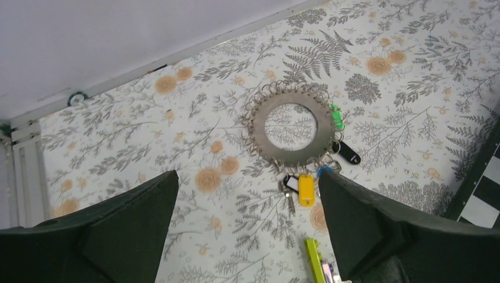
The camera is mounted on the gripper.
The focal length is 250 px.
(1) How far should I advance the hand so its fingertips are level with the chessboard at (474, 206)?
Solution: Around 71 millimeters
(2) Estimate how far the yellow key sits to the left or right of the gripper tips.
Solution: Right by 84 millimeters
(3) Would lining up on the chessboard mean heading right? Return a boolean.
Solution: True
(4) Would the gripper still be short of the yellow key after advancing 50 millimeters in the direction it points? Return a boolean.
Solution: True
